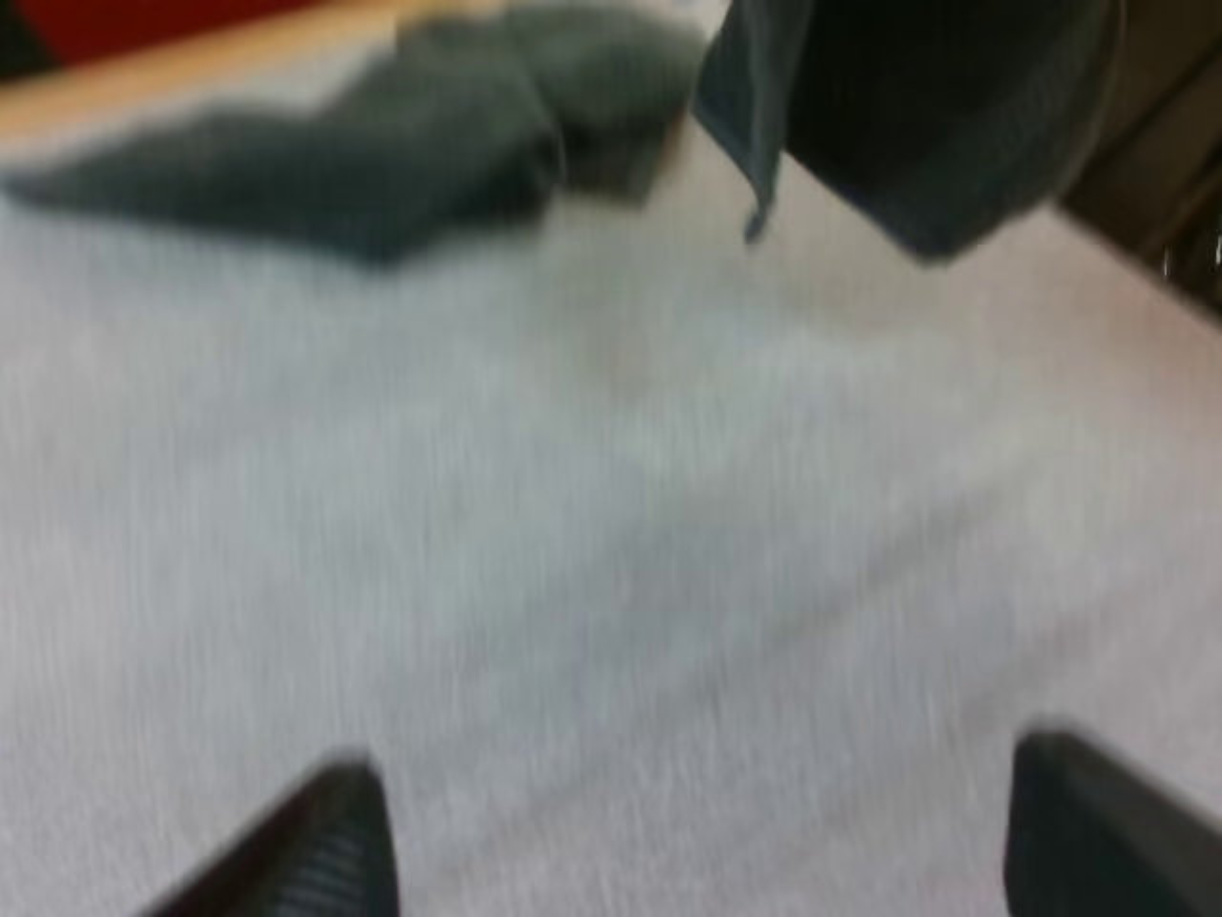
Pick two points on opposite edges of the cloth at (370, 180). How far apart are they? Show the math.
Physical size ≈ 8.1 cm
Edge pixels: (347, 89), (390, 259)
Size in the image = √((390 − 347)² + (259 − 89)²) = 175 px
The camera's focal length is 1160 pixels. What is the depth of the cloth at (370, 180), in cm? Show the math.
Depth = focal length × physical size / size in the image = 1160 × 8.1 / 175 = 53.7 cm
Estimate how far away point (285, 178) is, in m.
0.518
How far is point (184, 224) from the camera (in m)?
0.506
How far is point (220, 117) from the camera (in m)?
0.517
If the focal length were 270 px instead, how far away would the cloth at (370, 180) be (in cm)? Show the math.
Depth = focal length × physical size / size in the image = 270 × 8.1 / 175 = 12.5 cm
